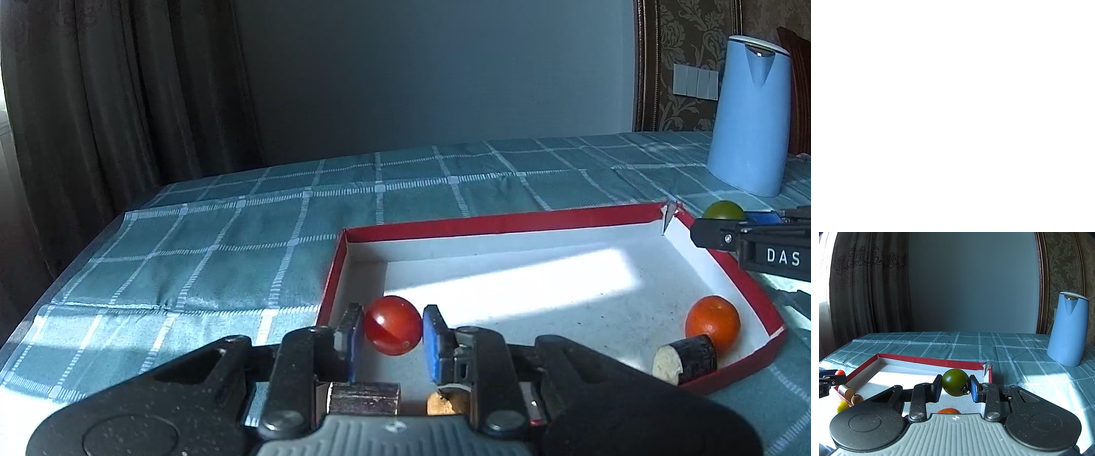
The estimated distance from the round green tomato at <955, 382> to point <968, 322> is 40.6 in.
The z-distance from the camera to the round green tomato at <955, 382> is 4.7 in.
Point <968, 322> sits 43.9 in from the camera.
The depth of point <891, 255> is 35.1 in.
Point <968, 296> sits 40.4 in from the camera.
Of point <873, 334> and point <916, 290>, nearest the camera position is point <873, 334>.
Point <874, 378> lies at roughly 10.9 in from the camera.
